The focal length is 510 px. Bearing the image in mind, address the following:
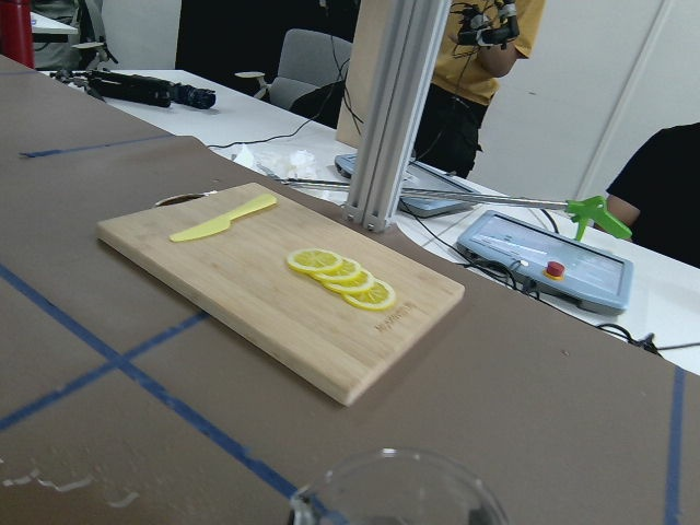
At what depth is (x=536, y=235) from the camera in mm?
1002

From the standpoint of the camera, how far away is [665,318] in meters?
0.869

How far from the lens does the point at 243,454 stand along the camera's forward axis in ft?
1.128

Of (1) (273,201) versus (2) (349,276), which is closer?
(2) (349,276)

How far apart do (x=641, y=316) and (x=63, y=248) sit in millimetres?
864

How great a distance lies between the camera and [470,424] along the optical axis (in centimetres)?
41.3

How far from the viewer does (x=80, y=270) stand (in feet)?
1.587

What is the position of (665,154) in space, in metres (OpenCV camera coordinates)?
(0.820, -0.277, 1.316)

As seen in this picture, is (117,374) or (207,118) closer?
(117,374)

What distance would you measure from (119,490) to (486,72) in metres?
1.641

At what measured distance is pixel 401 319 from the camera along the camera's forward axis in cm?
48.9

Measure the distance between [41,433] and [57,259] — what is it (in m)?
0.217

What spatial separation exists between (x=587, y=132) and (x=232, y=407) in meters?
2.281

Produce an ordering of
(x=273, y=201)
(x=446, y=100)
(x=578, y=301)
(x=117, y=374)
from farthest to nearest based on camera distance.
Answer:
(x=446, y=100)
(x=578, y=301)
(x=273, y=201)
(x=117, y=374)

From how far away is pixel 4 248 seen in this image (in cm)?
48.8

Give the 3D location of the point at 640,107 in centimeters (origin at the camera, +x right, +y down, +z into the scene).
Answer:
(120.6, -63.9, 210.6)

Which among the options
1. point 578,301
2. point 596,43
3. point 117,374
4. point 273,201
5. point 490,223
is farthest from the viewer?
point 596,43

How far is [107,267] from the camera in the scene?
19.55 inches

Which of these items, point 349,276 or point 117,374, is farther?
point 349,276

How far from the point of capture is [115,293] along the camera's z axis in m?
0.464

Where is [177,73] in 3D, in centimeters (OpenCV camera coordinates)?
(-57.7, -62.2, 168.0)

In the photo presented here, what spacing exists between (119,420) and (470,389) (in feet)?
0.934

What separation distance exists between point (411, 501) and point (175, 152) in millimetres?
651
